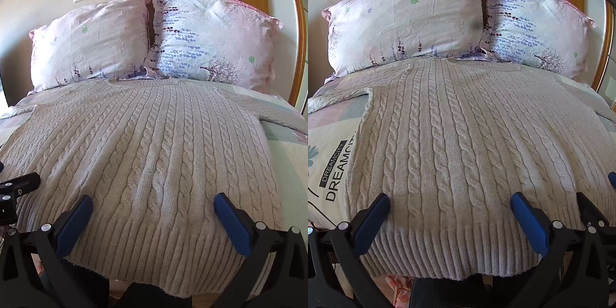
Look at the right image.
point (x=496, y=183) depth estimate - 4.6 inches
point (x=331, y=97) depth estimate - 8.8 inches
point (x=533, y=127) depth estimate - 6.7 inches
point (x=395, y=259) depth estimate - 2.9 inches
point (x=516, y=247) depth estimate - 3.3 inches
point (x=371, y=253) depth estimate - 2.8 inches
